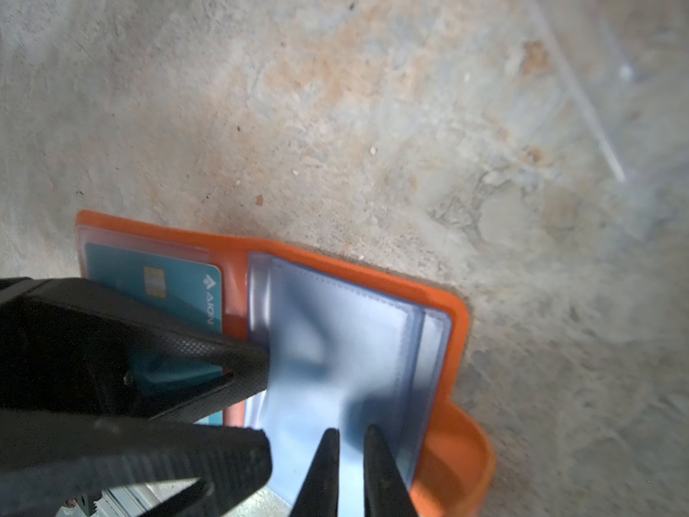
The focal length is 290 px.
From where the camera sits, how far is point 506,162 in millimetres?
69

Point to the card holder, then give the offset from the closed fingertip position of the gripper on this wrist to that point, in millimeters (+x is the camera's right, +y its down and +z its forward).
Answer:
[458, 313], offset (31, -42, -13)

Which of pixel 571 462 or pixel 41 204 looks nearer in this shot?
pixel 571 462

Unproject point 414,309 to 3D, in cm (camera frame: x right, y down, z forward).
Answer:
(2.0, 1.4, 8.1)

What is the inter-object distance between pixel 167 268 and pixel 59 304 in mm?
31

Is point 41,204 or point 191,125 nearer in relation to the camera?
point 191,125

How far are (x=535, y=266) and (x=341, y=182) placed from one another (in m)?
0.057

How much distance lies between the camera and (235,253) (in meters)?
0.105

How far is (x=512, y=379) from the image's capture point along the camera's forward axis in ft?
0.244

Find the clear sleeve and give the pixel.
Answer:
(342,340)

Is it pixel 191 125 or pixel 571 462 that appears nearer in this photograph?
pixel 571 462

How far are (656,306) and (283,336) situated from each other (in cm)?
10.1

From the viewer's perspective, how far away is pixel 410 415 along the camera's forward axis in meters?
0.085

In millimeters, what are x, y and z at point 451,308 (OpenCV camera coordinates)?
(30, 13, 79)

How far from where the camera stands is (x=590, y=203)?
6.3 centimetres

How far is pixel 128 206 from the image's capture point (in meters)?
0.154

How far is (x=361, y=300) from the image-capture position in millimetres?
88

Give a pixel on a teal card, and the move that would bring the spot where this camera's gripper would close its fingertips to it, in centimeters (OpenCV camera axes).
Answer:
(153, 278), offset (-7.1, -5.0, 1.8)

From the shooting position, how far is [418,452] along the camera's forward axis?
0.085m

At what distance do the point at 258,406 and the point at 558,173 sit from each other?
124 mm
